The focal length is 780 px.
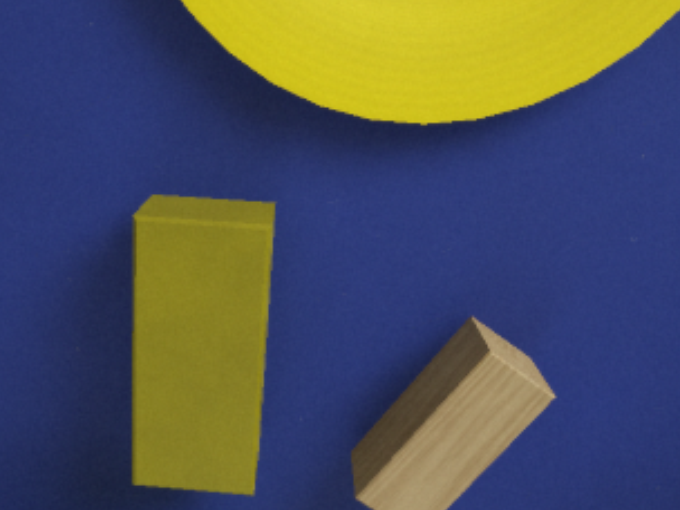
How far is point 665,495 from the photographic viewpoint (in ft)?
1.150

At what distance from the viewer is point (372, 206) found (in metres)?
0.310

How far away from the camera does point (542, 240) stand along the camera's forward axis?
1.039 feet

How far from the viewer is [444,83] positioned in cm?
28.6

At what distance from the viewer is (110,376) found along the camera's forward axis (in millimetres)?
326
